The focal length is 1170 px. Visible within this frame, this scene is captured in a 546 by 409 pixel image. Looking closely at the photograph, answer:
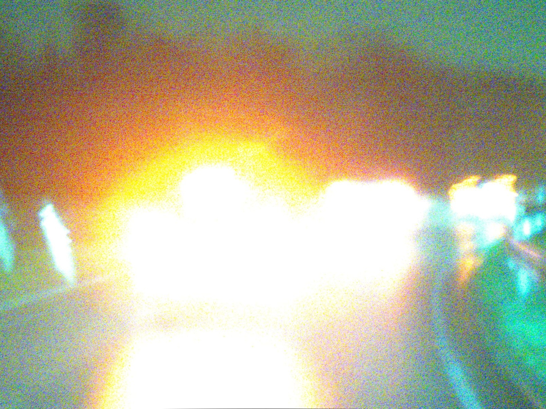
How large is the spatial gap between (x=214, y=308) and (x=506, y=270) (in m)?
7.69

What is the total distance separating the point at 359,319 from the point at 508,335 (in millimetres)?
2025

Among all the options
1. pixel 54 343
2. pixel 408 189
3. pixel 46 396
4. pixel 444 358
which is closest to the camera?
pixel 46 396

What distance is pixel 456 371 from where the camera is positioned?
9456mm

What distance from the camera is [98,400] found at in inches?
319

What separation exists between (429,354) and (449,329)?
147cm

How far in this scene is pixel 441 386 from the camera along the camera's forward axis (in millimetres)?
8797

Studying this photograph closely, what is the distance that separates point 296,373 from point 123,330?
3.02 m

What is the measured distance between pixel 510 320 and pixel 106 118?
64.0 m

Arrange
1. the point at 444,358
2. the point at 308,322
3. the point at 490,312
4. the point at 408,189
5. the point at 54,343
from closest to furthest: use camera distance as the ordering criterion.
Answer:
the point at 444,358
the point at 54,343
the point at 308,322
the point at 490,312
the point at 408,189

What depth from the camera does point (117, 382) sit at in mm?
8675

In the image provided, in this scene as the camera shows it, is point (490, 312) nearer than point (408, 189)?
Yes

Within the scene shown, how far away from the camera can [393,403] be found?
8000mm

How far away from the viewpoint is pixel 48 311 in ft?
43.7

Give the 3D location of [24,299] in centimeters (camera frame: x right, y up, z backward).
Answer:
(-312, -119, -1460)

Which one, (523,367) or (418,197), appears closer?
(523,367)

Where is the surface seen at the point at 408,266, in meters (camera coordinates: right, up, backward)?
(3.18, -1.43, -27.49)

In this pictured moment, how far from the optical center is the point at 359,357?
33.1ft

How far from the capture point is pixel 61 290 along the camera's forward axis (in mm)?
15698

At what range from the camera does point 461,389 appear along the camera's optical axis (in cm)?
864

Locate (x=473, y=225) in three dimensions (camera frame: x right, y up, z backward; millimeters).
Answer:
(6861, -720, -40073)

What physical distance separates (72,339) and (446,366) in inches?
146

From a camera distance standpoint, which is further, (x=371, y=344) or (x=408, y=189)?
(x=408, y=189)
